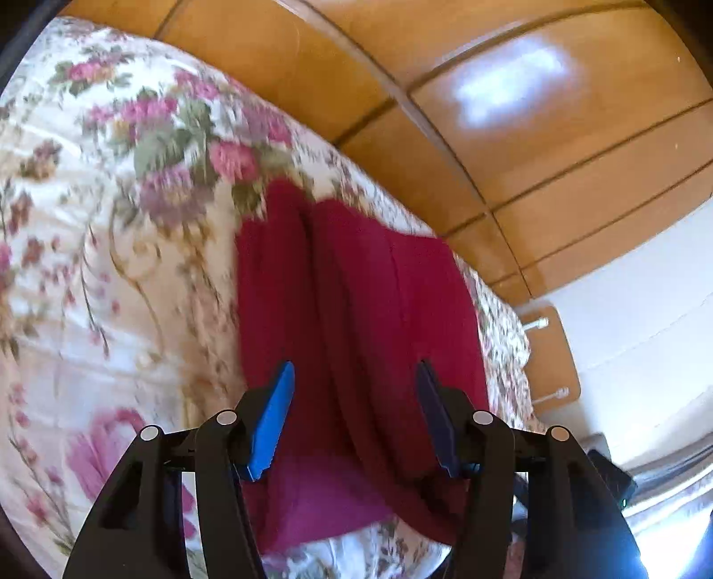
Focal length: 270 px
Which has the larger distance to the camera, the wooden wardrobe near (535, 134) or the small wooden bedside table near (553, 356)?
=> the small wooden bedside table
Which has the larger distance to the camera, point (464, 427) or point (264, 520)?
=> point (264, 520)
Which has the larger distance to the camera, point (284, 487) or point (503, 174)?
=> point (503, 174)
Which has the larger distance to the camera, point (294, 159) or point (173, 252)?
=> point (294, 159)
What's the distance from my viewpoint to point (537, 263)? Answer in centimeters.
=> 86.6 centimeters
